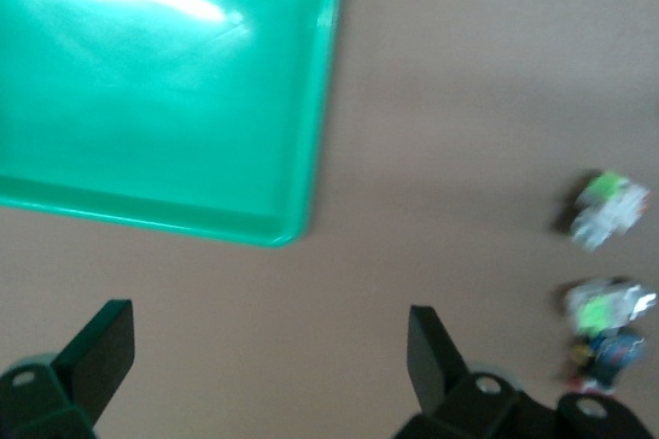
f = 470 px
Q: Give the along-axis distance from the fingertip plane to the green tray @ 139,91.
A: About 26.3 cm, forward only.
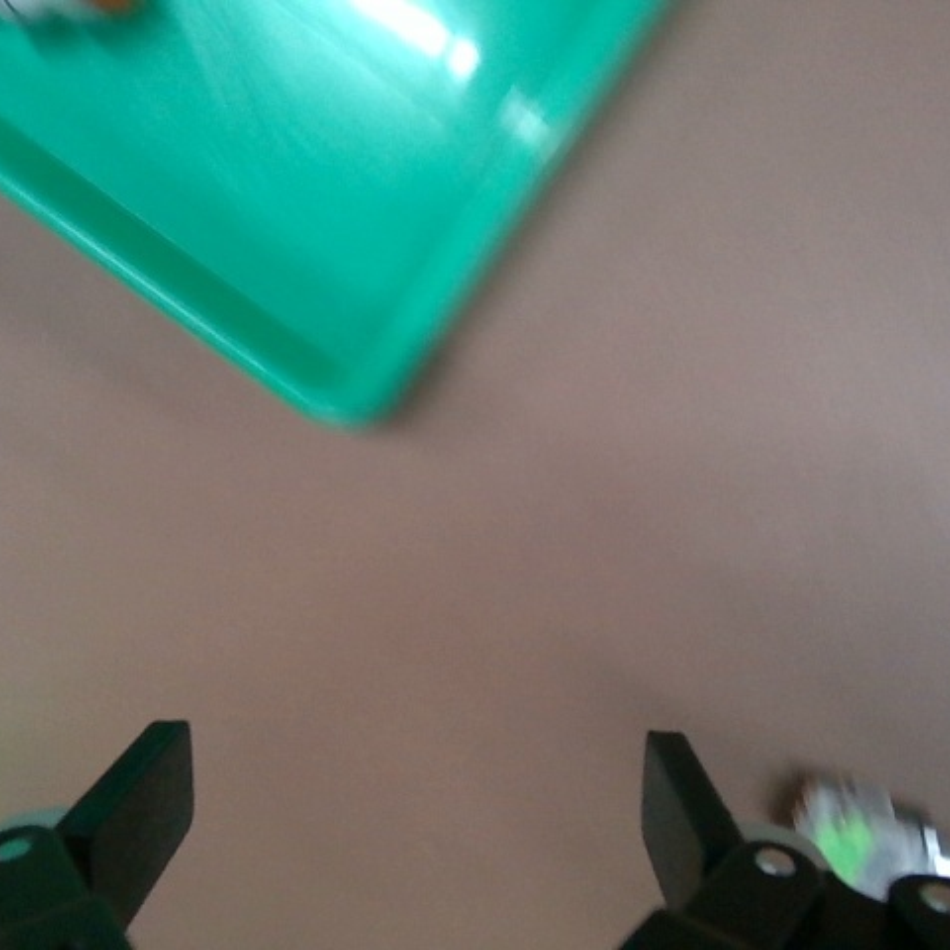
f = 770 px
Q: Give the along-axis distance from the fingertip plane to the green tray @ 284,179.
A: About 17.0 cm, forward only.
